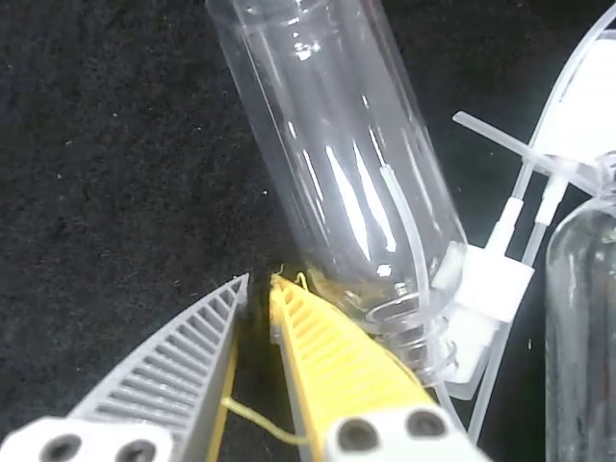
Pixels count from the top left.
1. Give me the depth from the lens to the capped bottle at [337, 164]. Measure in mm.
It's about 120 mm away.
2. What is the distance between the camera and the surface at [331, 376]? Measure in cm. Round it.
Looks like 9 cm.
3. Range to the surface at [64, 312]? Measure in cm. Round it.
Close to 14 cm.
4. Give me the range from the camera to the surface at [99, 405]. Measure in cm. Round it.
The surface at [99, 405] sits about 8 cm away.
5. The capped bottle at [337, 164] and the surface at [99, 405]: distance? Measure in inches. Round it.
I'd say 3 in.
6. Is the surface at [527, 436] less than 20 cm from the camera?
Yes
